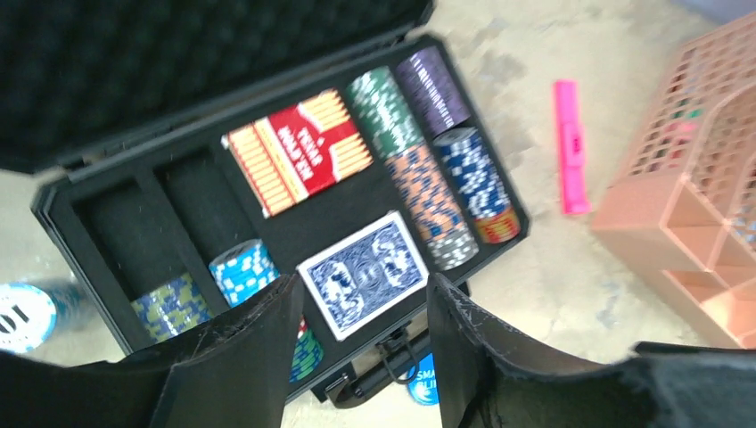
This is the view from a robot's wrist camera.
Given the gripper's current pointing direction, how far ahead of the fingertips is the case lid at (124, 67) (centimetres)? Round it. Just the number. 16
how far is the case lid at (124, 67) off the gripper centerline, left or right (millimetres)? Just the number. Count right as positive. -161
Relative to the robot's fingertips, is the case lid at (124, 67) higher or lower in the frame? higher
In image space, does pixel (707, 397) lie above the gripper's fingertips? no
